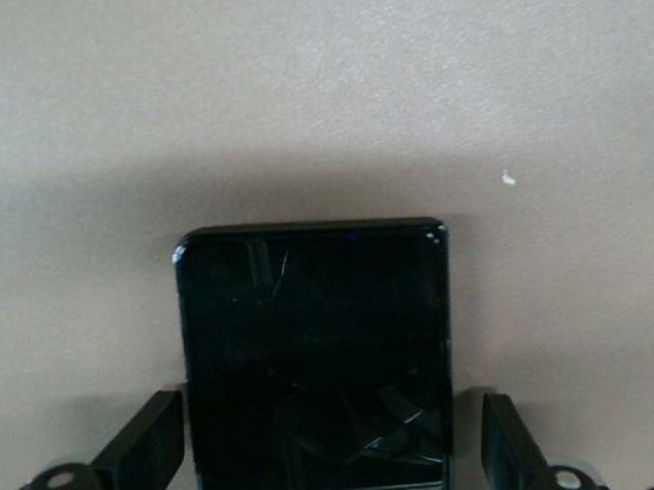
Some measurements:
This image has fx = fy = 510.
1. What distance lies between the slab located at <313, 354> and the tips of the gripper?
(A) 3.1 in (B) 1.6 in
(B) 1.6 in
